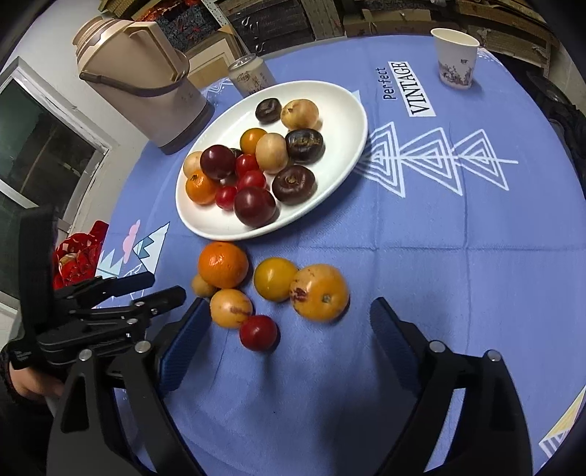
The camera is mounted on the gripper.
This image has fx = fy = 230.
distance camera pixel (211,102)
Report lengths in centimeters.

44.1 centimeters.

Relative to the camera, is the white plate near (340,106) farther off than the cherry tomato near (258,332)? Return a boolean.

true

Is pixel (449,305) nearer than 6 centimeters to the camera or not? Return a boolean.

false

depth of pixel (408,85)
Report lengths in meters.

I'd estimate 0.236 meters.

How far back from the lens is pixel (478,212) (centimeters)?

Estimated at 15.1 centimeters.

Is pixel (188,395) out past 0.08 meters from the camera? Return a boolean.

true

